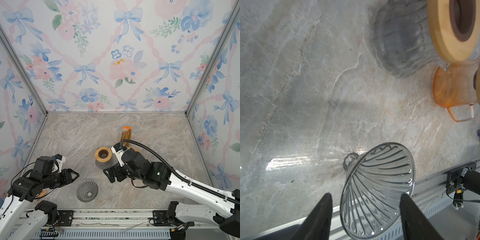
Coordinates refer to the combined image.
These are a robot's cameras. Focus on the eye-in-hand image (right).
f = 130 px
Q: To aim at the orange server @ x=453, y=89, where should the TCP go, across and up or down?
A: right: 18.2 cm, then up: 2.1 cm
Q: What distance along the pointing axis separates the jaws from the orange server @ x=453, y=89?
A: 21.6 cm
